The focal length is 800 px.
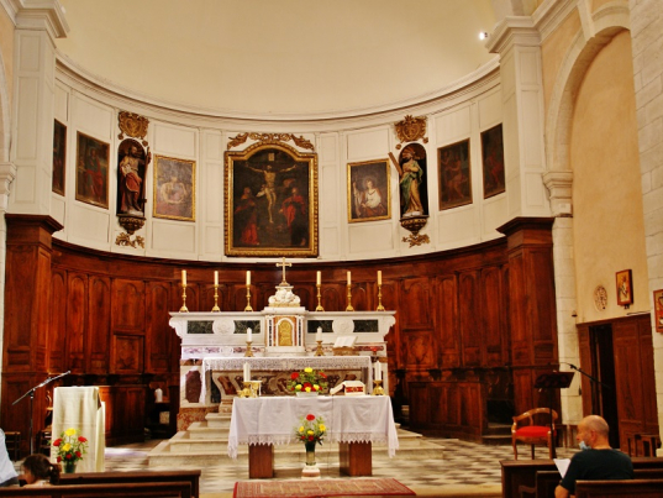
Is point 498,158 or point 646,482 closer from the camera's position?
point 646,482

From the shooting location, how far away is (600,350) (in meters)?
13.3

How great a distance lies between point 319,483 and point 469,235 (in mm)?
8507

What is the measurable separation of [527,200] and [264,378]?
5.60 metres

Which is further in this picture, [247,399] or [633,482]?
[247,399]

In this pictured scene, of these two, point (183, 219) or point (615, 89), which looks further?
point (183, 219)

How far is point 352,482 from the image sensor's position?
9.46 m

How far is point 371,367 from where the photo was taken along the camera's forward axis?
13.8 meters

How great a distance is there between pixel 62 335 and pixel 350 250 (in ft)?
22.3

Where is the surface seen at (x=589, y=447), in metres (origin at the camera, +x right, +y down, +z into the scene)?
(1.82, 1.40, 5.73)

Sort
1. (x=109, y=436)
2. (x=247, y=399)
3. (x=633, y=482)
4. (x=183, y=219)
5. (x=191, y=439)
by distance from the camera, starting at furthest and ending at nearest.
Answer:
(x=183, y=219), (x=109, y=436), (x=191, y=439), (x=247, y=399), (x=633, y=482)

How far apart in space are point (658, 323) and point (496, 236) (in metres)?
6.84

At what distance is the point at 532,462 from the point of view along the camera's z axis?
7.03 meters

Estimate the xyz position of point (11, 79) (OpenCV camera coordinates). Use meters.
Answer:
(-5.32, -2.81, 13.21)

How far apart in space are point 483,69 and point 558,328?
573 centimetres

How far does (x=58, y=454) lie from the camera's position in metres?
8.42

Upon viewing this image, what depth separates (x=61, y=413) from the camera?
31.2ft

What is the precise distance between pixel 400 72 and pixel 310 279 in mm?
5211

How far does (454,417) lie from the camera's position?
50.9 ft

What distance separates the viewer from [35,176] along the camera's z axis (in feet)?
43.0

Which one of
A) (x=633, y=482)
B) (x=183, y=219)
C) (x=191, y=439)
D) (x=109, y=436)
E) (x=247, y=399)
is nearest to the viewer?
(x=633, y=482)

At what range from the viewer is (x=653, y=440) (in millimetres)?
10022

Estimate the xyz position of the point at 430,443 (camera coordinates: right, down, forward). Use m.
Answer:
(1.55, 3.04, 12.64)
